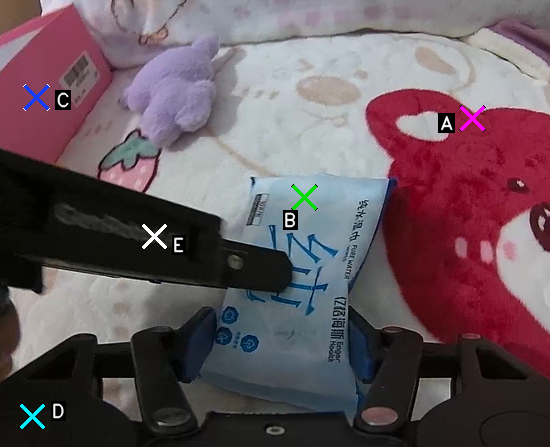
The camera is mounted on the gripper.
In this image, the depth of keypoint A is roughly 207 mm.
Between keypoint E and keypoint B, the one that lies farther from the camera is keypoint B.
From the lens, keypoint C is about 250 mm away.
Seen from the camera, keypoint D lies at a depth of 47 mm.
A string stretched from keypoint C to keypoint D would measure 305 mm.
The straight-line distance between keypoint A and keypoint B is 145 mm.
